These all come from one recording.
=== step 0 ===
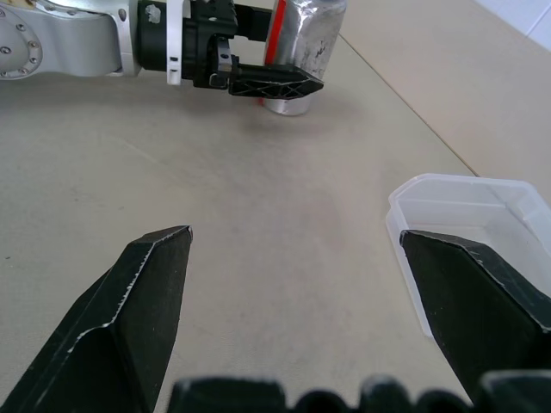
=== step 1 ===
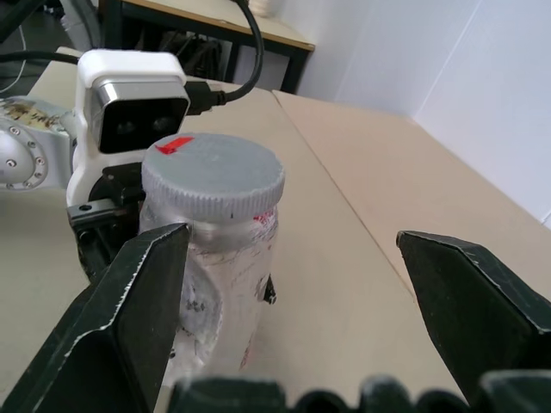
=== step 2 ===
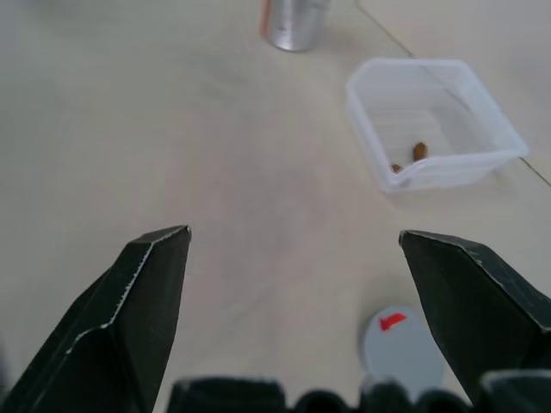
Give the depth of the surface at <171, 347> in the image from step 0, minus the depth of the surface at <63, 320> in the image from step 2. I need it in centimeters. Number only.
2.5
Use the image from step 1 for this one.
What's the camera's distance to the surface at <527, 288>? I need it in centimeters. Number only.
6.4
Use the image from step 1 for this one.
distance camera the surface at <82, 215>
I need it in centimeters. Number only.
15.5
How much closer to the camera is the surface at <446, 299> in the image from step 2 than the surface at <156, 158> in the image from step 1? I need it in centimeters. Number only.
5.3
